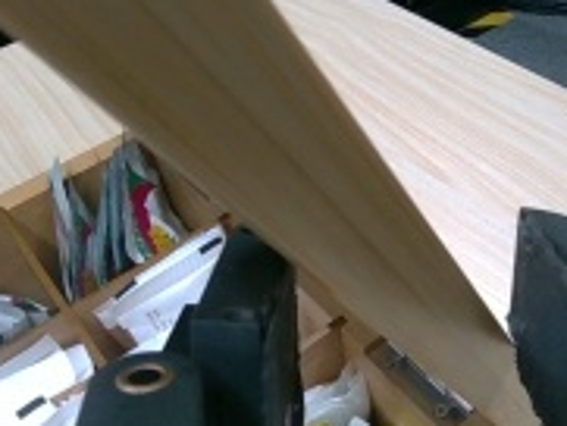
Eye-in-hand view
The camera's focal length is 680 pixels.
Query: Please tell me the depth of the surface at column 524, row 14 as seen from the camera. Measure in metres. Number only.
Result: 1.636
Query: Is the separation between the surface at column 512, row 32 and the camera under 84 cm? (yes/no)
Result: No.
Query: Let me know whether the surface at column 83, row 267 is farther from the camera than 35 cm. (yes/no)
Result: No.
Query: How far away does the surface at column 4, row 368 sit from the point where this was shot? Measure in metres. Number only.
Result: 0.241
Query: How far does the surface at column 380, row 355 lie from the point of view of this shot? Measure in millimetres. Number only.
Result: 221
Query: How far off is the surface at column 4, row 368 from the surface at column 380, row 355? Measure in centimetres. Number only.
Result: 12.8
